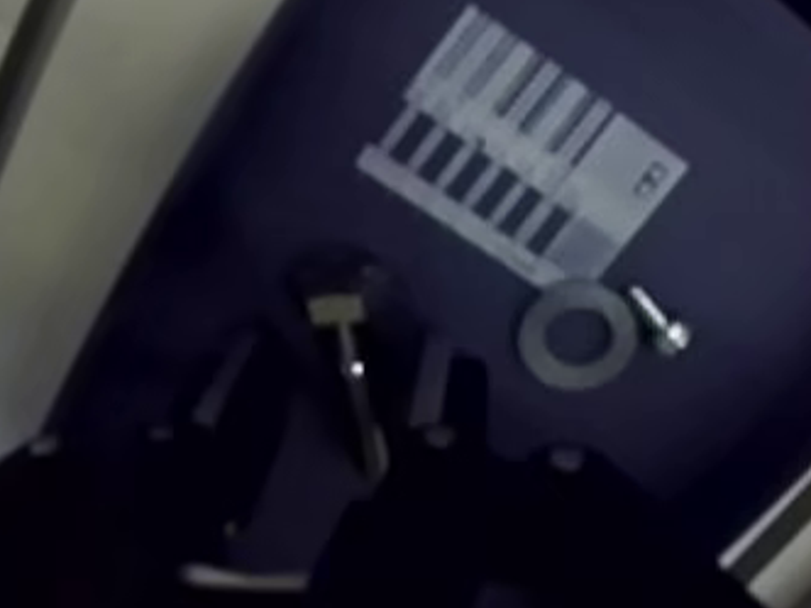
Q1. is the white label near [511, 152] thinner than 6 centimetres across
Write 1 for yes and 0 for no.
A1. 1

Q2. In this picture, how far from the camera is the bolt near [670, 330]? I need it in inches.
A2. ~7.0 inches

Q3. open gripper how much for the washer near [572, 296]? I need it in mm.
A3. ~23 millimetres

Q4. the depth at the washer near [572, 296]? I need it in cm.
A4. ~17.7 centimetres

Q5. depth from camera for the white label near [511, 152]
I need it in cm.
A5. ~16.7 centimetres

